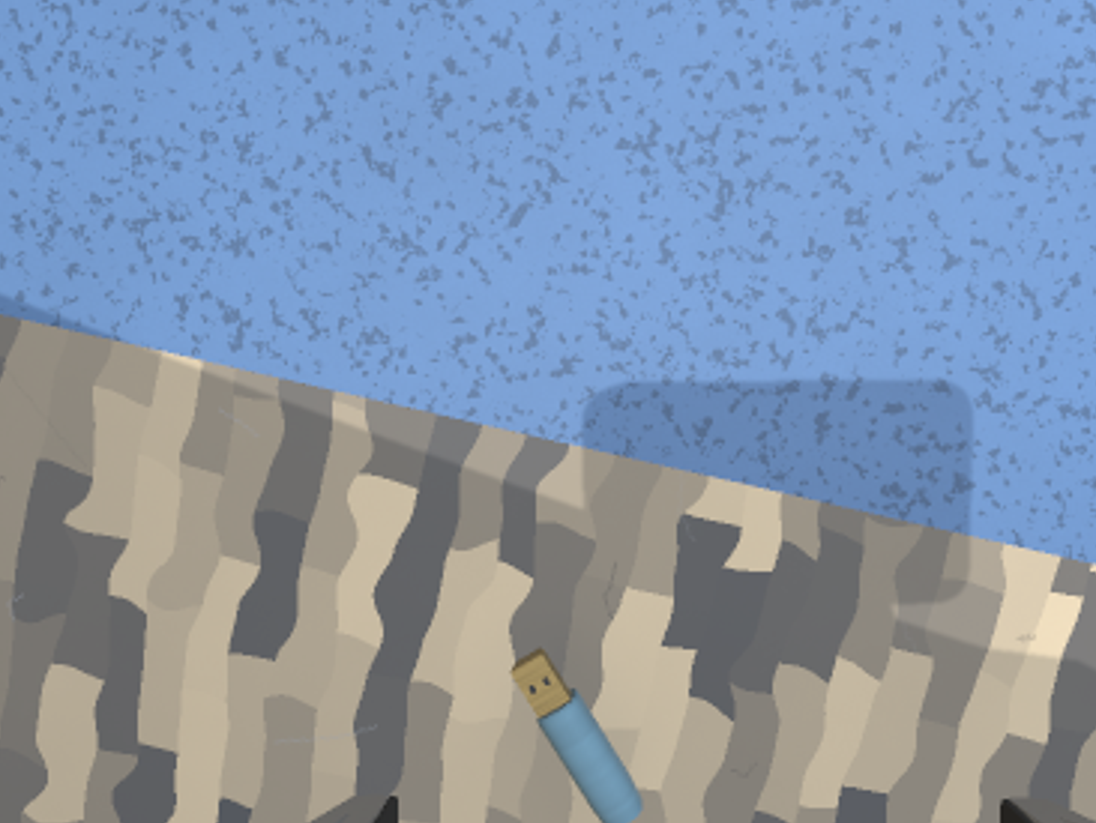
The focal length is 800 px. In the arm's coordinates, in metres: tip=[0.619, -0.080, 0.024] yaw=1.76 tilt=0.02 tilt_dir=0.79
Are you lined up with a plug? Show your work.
Plug: at (579, 740)
Where the gripper would land: (662, 654)
Offset right in the picture ≈ -0.018 m
Offset up in the picture ≈ -0.015 m
Picture right, in the arm's axes = (cos(yaw), sin(yaw)) = (cos(1.76), sin(1.76)) = (-0.188, 0.982)
Picture up, in the arm's axes = (-sin(yaw), cos(yaw)) = (-0.982, -0.188)
Move = offset right × picture right + offset up × picture up = -0.018 × (-0.188, 0.982) + (-0.015) × (-0.982, -0.188) = (0.018, -0.015) m
New position = tip + move = (0.619, -0.080) + (0.018, -0.015) = (0.637, -0.095) m
Length of the move = √(0.018² + (-0.015)²) = 0.023 m
Lined up (within 0.02 m)? 0.023 ≥ 0.02, so no
